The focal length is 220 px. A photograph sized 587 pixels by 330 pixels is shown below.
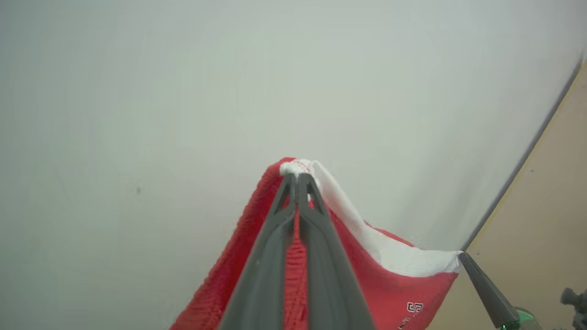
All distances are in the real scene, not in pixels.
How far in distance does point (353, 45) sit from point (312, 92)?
0.352 feet

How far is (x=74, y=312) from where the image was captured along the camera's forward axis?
12.50 inches

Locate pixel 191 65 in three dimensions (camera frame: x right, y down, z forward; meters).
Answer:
(-0.136, -0.145, 0.291)

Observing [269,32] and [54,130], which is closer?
[54,130]

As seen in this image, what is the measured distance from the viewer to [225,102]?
0.329 m

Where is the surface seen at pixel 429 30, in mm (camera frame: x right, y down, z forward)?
(267, -287, 430)

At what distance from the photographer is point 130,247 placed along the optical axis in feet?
1.087

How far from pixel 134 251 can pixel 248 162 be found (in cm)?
22.4

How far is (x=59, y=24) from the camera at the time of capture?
21.7 centimetres

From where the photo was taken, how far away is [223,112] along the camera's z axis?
0.333 metres

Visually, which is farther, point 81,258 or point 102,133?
point 81,258

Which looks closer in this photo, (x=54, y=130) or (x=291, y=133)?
(x=54, y=130)

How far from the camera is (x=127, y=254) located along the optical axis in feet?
1.091

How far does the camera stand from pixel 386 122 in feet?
1.567

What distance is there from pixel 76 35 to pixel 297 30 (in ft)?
0.897

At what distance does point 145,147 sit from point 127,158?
2.6 cm

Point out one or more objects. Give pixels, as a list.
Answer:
- garment (394,257)

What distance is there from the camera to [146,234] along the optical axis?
33.8 cm
